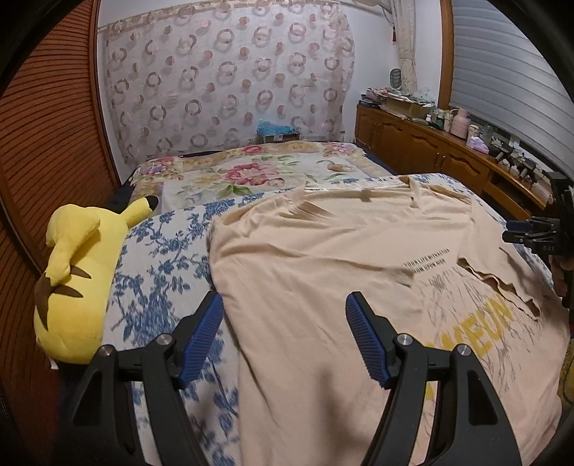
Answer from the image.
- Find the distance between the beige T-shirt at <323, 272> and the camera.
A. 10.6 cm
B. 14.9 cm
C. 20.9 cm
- C.
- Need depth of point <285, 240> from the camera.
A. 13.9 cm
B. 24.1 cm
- B.
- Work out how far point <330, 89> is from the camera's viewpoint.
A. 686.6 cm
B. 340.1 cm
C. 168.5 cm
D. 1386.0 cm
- C.
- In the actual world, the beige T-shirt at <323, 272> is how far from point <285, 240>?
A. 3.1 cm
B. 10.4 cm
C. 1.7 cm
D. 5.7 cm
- D.
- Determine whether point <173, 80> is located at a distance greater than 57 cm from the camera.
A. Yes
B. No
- A.
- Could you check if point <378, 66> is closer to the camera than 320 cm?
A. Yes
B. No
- A.
